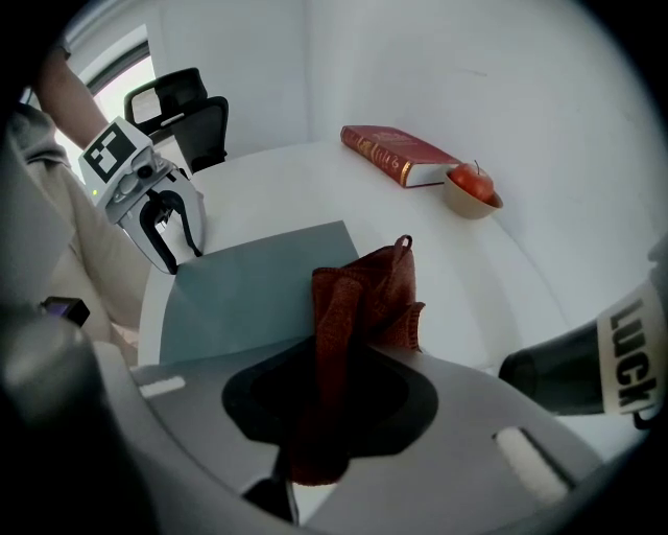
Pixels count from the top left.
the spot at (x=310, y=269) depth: 15.2 cm
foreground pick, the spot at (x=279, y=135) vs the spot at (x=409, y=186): the spot at (x=409, y=186)
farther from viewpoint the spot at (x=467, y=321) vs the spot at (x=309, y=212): the spot at (x=309, y=212)
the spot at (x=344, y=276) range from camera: 11.1 cm
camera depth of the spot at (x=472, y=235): 20.1 cm
